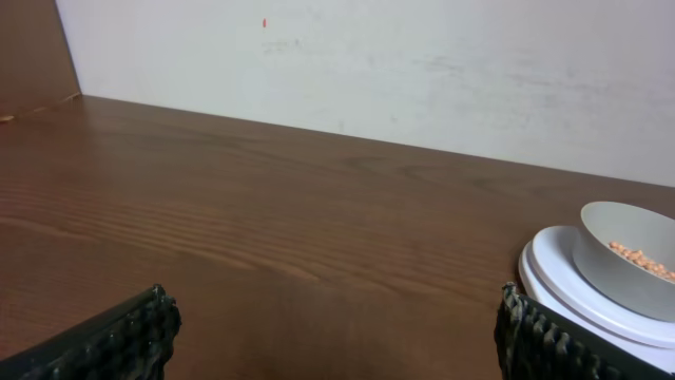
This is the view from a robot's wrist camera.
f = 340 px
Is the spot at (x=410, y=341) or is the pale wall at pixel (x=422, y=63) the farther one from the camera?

the pale wall at pixel (x=422, y=63)

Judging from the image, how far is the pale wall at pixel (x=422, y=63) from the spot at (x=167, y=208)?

41.9 cm

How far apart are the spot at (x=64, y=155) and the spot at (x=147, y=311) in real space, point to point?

48.2 cm

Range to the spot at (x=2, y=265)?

28.7 cm

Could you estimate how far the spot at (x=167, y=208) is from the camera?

37.8 cm

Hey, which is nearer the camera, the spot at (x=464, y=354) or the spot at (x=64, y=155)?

the spot at (x=464, y=354)

